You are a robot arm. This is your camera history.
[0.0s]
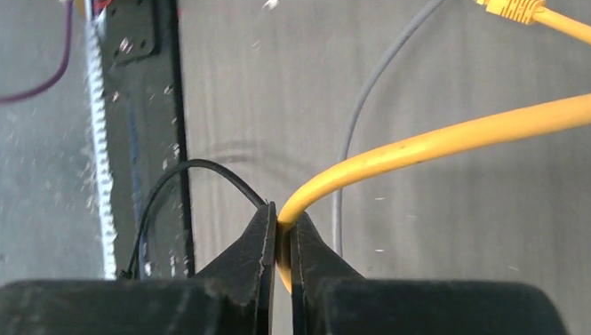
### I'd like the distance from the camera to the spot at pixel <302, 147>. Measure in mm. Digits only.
282

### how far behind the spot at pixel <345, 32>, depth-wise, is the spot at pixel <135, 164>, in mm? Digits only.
119

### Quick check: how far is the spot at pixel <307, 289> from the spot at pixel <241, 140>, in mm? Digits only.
248

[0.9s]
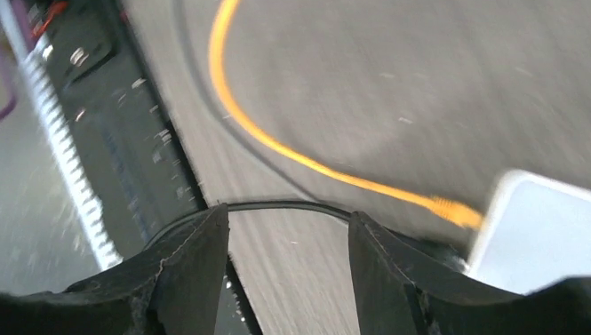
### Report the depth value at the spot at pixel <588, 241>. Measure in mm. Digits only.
219

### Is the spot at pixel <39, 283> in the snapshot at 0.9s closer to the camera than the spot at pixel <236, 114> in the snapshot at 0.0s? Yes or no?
No.

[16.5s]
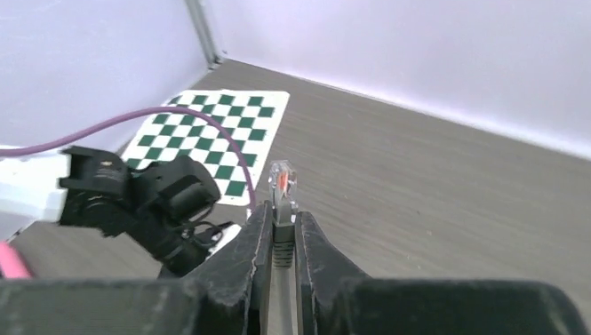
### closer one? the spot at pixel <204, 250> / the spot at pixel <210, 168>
spot at pixel <204, 250>

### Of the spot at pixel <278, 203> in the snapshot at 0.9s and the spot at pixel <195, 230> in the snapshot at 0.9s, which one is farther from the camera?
spot at pixel <278, 203> in the snapshot at 0.9s

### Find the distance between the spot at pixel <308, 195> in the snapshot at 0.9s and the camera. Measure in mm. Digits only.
297

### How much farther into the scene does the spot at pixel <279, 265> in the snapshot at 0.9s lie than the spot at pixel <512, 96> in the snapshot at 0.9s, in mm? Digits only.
60

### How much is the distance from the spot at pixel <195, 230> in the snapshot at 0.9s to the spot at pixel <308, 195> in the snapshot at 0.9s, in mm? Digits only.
187

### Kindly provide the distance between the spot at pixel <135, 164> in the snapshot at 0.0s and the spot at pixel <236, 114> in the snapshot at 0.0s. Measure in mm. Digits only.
136

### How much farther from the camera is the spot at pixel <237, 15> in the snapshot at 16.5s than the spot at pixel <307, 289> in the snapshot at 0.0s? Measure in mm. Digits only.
879

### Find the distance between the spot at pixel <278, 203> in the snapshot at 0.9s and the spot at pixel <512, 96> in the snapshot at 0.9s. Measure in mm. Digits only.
179

